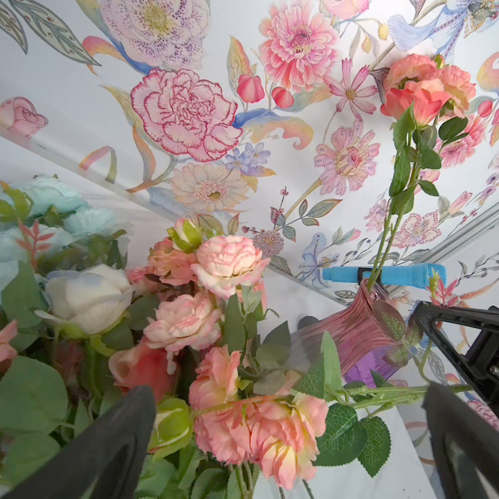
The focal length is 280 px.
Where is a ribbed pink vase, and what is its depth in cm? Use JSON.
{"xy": [356, 333], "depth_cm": 37.3}
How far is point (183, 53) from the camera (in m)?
0.379
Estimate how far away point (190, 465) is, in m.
0.216
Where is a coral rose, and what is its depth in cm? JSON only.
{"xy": [232, 264], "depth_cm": 27.3}
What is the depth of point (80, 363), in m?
0.225
